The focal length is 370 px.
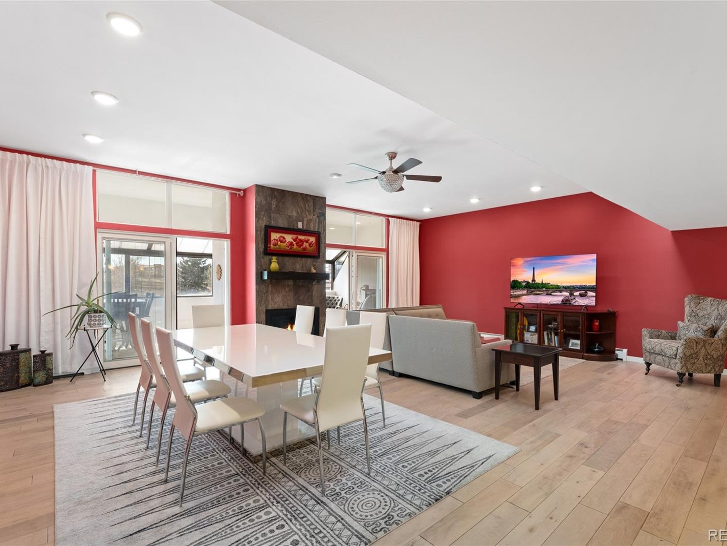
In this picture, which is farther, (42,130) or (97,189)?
(97,189)

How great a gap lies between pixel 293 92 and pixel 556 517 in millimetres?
3331

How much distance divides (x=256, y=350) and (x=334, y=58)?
2059 millimetres

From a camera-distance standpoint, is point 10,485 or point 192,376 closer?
point 10,485

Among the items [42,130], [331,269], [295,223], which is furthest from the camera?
[331,269]

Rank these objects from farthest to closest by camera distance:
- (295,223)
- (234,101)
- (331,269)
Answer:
(331,269)
(295,223)
(234,101)

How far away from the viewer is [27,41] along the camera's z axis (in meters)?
2.40

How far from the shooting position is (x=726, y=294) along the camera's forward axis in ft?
15.7

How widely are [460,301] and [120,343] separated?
614cm

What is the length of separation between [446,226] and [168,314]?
5.76 m

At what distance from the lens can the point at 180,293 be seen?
5.76 meters

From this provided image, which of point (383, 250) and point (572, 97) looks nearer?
point (572, 97)

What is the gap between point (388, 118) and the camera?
11.1 feet

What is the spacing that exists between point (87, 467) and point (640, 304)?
6.90 meters

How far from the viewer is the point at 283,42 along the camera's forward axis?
231cm

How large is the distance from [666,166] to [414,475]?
9.16ft

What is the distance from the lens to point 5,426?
320 centimetres

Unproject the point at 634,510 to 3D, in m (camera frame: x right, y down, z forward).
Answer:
(1.48, 1.29, 1.92)

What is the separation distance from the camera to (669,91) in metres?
1.54

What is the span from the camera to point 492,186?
5.69 metres

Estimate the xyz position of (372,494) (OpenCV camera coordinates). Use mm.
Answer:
(55, 1286, 2131)

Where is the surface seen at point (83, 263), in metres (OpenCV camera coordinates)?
(-3.54, -0.13, 4.84)

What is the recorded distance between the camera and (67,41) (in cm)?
240
